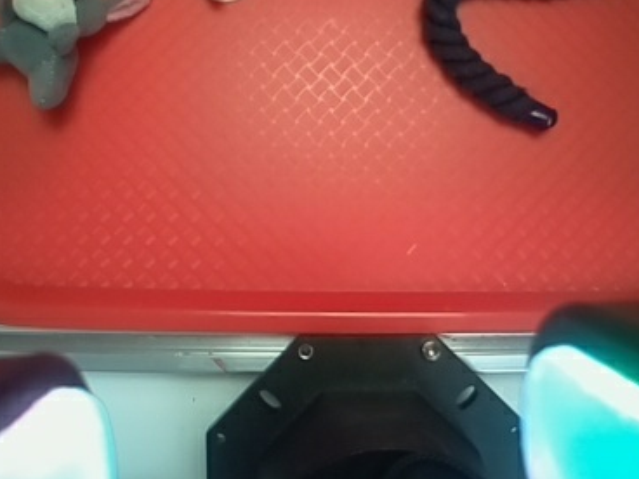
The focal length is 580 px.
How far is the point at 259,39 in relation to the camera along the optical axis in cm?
27.8

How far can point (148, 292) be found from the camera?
0.28 metres

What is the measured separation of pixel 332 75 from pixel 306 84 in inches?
0.54

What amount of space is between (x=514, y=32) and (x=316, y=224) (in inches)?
5.50

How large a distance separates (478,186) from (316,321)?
0.10 meters

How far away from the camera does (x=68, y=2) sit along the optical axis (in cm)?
24.5

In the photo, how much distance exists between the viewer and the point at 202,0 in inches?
10.92

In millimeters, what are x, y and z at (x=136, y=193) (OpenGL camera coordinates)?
(-90, 22, -281)

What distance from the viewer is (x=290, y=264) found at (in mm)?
283

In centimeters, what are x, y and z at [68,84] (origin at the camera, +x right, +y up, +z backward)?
(-11.7, 7.2, -26.0)

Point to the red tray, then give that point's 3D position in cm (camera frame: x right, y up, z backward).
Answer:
(316,247), at (-0.1, -0.4, -28.3)

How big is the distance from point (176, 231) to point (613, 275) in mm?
219

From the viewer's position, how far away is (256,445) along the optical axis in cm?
26.6

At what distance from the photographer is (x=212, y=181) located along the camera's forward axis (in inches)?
11.06

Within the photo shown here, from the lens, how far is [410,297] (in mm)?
281
